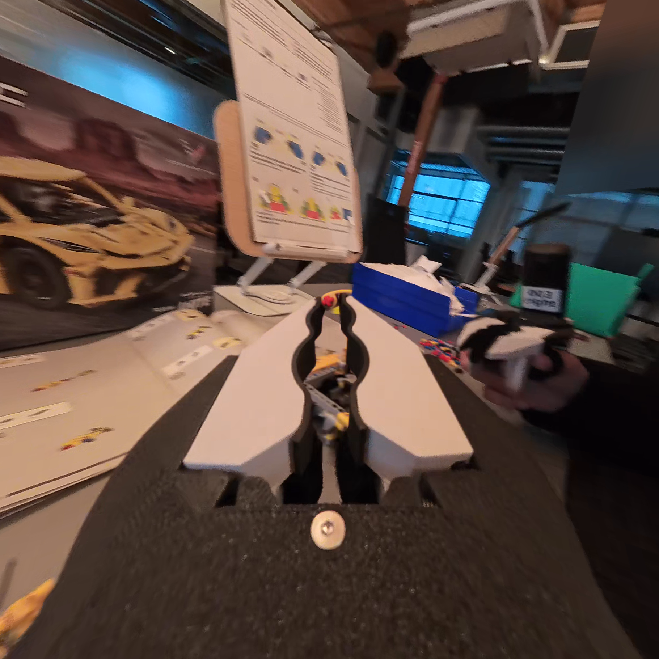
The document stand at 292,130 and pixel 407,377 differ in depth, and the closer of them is pixel 407,377.
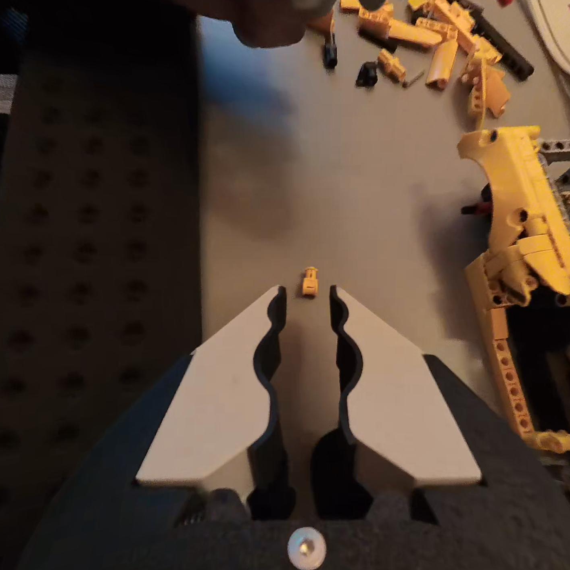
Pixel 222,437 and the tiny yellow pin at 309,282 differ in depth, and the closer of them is pixel 222,437.
